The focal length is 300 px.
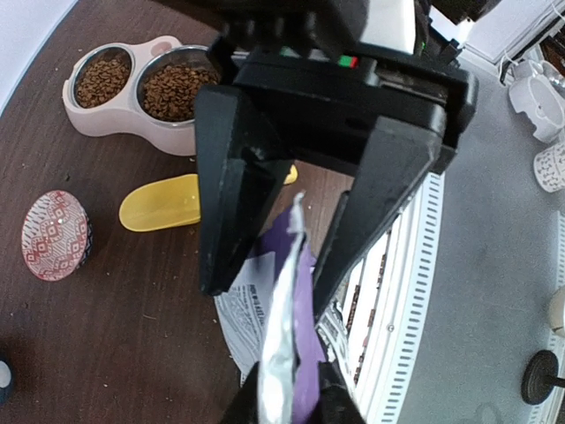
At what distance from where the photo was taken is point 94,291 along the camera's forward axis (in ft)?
1.12

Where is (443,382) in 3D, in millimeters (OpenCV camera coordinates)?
(233, 246, 366)

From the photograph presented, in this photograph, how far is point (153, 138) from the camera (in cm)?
37.3

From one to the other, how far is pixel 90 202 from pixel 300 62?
15.78 inches

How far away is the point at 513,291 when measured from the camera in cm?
41.0

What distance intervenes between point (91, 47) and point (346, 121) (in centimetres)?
59.1

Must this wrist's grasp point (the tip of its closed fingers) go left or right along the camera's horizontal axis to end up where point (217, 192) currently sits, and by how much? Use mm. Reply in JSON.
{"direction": "left", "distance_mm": 27}

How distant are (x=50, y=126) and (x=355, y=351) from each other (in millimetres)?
599

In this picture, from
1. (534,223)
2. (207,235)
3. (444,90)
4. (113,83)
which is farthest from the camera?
(534,223)

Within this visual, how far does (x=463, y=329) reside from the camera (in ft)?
1.27

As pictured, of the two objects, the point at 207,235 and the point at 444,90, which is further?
the point at 207,235

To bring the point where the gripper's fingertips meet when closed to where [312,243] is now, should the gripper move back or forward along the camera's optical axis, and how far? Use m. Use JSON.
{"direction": "forward", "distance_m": 0.298}

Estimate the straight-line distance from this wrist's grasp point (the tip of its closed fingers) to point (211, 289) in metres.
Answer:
0.04

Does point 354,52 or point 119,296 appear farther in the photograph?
point 119,296

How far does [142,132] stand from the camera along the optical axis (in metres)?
0.38

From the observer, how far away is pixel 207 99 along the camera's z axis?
0.322 ft

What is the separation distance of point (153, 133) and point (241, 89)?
0.32 metres

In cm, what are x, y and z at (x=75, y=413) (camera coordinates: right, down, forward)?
(-32.0, 28.6, 29.7)

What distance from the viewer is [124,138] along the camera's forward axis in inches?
15.25

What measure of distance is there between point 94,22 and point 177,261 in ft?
1.74

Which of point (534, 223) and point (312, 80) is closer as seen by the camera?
point (312, 80)

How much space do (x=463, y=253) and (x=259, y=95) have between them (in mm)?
429

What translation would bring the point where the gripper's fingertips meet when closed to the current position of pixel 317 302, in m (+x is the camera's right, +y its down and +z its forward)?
(0.008, -0.026, 0.001)

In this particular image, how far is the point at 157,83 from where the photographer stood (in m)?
0.34

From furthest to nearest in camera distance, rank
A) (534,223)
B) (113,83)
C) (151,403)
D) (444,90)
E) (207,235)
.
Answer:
(534,223) > (113,83) > (151,403) > (207,235) > (444,90)

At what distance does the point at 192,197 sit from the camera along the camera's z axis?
1.129 ft

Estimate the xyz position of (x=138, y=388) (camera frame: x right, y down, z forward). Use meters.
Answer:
(-0.206, 0.226, 0.322)
